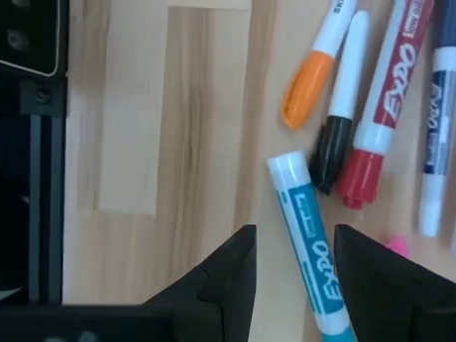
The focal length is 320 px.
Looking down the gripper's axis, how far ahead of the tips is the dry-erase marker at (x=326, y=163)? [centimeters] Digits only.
5.4
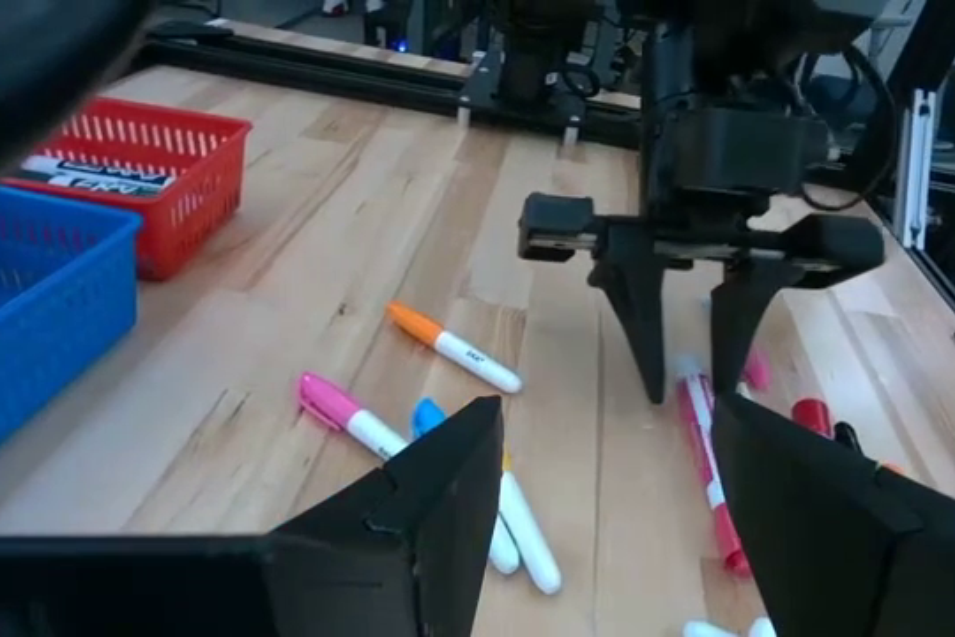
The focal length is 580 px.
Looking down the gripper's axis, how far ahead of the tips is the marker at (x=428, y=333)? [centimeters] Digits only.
18.4
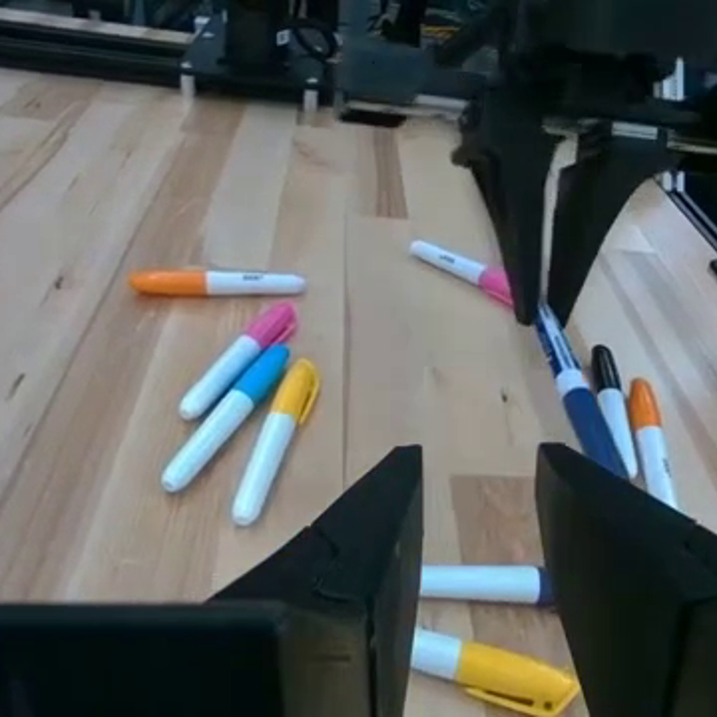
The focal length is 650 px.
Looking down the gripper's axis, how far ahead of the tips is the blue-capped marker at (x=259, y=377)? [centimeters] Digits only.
16.5
